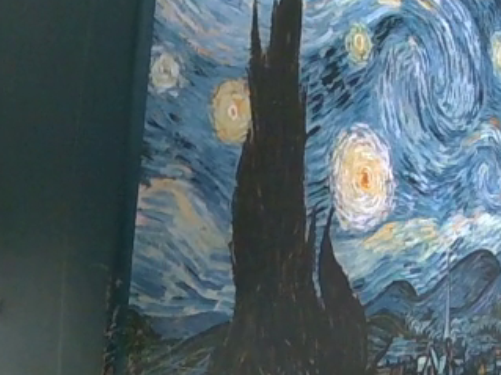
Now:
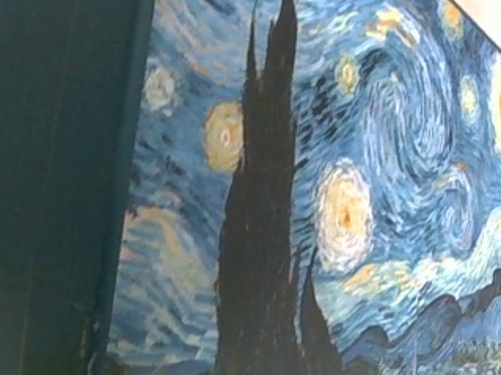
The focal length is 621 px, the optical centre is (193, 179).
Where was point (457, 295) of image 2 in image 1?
[495, 250]
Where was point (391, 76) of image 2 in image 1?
[409, 40]
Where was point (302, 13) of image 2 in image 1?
out of view
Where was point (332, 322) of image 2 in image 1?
[353, 277]
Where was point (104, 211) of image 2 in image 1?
[120, 187]
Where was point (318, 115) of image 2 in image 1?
[328, 84]
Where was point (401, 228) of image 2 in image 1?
[426, 186]
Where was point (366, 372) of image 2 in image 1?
[393, 324]
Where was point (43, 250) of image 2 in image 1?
[75, 220]
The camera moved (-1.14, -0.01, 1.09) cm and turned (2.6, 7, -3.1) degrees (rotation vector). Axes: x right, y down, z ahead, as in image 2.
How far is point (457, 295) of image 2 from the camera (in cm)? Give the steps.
Match in image 1: (495, 250)
Lens distortion: small
Without the rotation = (495, 250) rotated by (-2.6, -7, 3.1) degrees = (403, 288)
Disparity in x = 403 - 457 = -54 px
Pixels from centre = 403 - 193 = 210 px
Depth = (focal length * move right - pixels from centre * move ahead) / disparity = (621 * (-1.14) - 210 * 1.09) / (-54) = (-707.94 - 228.9) / (-54) = -936.84 / (-54) = 17.3 cm
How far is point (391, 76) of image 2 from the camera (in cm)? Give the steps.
Match in image 1: (409, 40)
Lens distortion: small
Without the rotation = (409, 40) rotated by (-2.6, -7, 3.1) degrees = (332, 83)
Disparity in x = 332 - 391 = -59 px
Pixels from centre = 332 - 193 = 139 px
Depth = (focal length * move right - pixels from centre * move ahead) / disparity = (621 * (-1.14) - 139 * 1.09) / (-59) = (-707.94 - 151.51) / (-59) = -859.45 / (-59) = 14.6 cm
